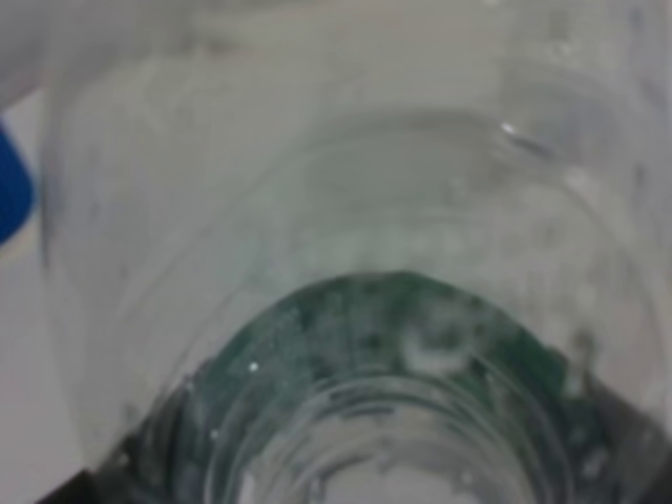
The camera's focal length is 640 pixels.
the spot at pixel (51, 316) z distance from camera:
24.4 cm
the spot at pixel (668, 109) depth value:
30.1 cm
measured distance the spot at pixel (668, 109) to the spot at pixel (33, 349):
29.2 cm
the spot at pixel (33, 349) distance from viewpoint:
23.3 cm
